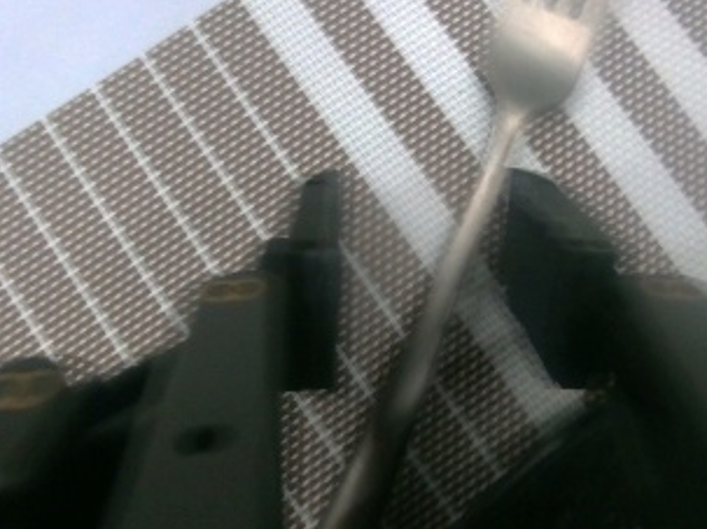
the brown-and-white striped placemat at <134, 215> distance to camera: 10.6 centimetres
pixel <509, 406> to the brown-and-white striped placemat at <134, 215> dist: 8.5 centimetres
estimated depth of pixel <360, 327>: 10.2 centimetres
